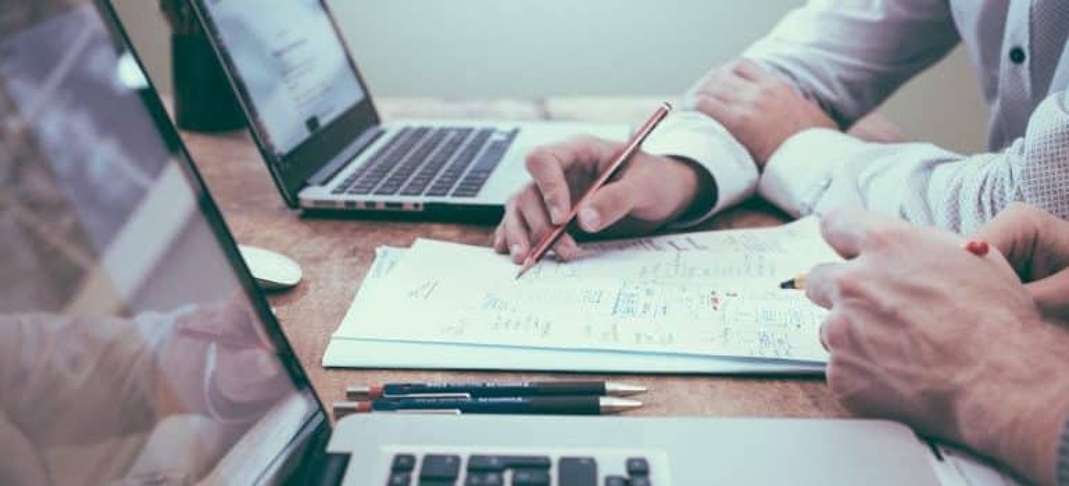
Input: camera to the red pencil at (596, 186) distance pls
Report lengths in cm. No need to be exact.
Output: approx. 74 centimetres
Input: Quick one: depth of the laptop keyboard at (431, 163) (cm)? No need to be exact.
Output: approx. 87 centimetres
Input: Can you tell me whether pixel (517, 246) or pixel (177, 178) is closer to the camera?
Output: pixel (177, 178)
